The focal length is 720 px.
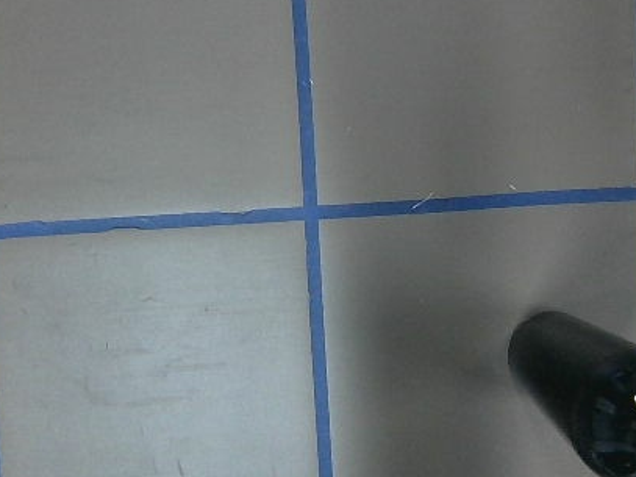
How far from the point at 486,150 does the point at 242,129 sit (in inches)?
6.80

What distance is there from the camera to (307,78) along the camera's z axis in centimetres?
50.8

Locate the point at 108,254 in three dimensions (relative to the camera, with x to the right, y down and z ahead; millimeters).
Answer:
(-149, 11, 519)

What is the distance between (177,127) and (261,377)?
0.617ft

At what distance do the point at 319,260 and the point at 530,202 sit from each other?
15.6 cm

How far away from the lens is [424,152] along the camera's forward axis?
0.509 metres

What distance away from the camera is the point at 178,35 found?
1.665 feet

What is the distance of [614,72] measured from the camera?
502 millimetres

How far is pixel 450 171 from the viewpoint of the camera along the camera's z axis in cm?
51.0

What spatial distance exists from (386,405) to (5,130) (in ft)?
1.096

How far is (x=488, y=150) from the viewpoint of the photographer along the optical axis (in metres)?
0.508

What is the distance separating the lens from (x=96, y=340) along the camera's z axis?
0.523 meters

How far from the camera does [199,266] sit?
1.699ft

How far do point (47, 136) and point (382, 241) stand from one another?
247mm

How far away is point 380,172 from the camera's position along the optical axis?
1.677ft

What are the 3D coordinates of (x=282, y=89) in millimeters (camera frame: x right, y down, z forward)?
(-25, -104, 508)

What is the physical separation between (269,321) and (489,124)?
0.689ft

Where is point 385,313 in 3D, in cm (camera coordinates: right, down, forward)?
(4.8, 5.4, 51.8)
